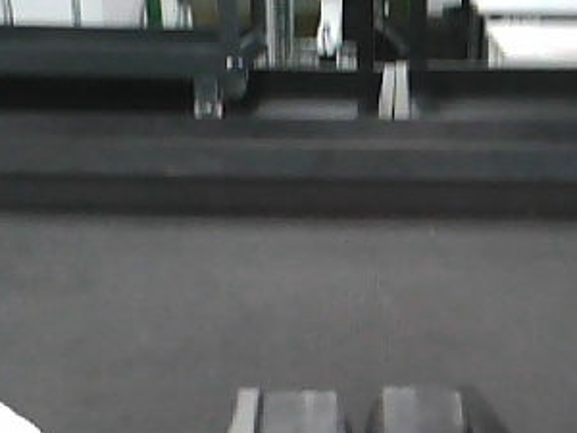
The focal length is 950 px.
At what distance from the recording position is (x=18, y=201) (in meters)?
1.076

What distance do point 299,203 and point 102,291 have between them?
25.7 cm

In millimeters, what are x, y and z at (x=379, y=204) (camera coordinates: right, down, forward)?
(100, -13, 1035)

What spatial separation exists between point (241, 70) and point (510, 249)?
88.0 cm

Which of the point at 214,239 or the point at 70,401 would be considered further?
the point at 214,239

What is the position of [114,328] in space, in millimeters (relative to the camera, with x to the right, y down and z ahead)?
(-144, 93, 803)

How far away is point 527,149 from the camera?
0.998 metres

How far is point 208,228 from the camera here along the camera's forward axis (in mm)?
1022

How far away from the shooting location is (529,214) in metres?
1.022

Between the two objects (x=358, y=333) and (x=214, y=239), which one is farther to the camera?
(x=214, y=239)

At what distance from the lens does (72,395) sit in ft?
2.296

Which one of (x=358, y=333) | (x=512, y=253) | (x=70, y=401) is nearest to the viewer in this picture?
(x=70, y=401)

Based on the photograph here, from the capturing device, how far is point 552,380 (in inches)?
27.30

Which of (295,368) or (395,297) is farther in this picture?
(395,297)

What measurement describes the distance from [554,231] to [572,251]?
0.056m

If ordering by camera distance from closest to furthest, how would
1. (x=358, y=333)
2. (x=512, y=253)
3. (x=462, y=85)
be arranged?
(x=358, y=333) < (x=512, y=253) < (x=462, y=85)

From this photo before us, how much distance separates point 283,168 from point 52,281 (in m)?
0.269

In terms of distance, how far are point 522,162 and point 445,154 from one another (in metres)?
0.083

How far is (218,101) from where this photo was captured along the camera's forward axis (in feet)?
5.521

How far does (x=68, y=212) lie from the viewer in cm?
108.2

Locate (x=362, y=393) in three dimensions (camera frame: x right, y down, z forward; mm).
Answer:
(54, 128, 689)

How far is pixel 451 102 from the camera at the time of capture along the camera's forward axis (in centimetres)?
189.8

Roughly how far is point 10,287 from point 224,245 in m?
0.207
